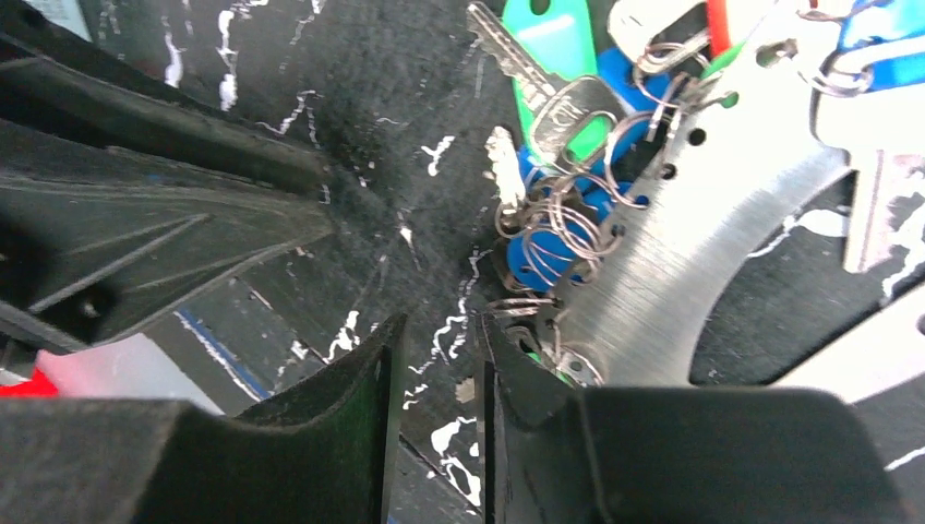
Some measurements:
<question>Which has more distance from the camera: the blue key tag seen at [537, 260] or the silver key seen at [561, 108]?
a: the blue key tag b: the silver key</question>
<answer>a</answer>
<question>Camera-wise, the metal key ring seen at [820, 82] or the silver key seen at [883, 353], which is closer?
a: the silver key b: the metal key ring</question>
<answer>b</answer>
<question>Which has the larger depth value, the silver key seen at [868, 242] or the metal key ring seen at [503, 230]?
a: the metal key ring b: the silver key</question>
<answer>a</answer>
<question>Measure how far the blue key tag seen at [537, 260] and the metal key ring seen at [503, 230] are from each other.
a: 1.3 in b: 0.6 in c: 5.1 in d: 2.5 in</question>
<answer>b</answer>
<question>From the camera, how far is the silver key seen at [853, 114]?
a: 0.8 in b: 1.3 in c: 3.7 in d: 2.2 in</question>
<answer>c</answer>
